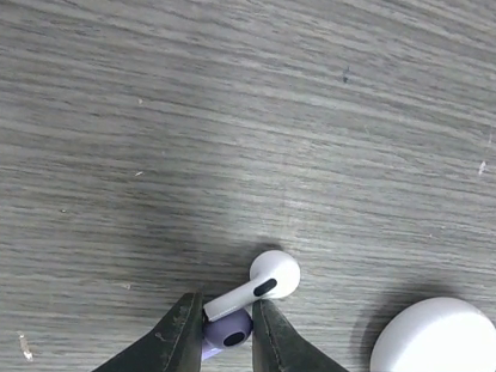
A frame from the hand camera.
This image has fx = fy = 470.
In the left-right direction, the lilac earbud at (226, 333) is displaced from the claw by one millimetre right.
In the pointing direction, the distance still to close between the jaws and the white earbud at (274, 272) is six millimetres.
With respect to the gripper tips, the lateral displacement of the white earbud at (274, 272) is sixteen millimetres right.
